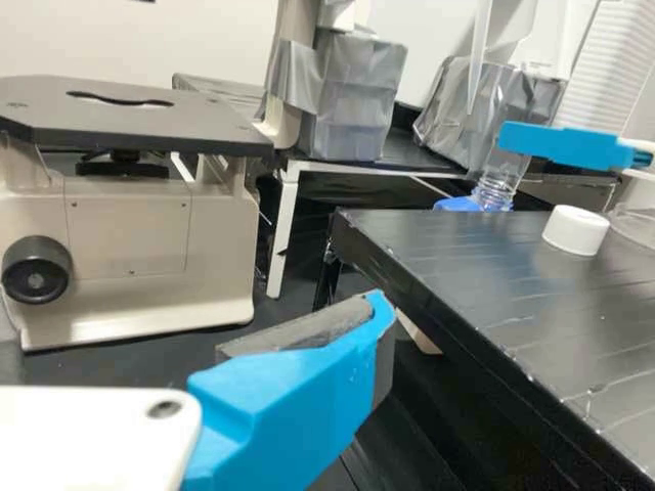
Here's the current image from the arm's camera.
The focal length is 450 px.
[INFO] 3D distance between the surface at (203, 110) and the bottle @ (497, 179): 28 cm
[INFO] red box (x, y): not found
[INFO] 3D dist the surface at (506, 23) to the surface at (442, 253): 40 cm
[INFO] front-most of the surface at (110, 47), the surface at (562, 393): the surface at (562, 393)
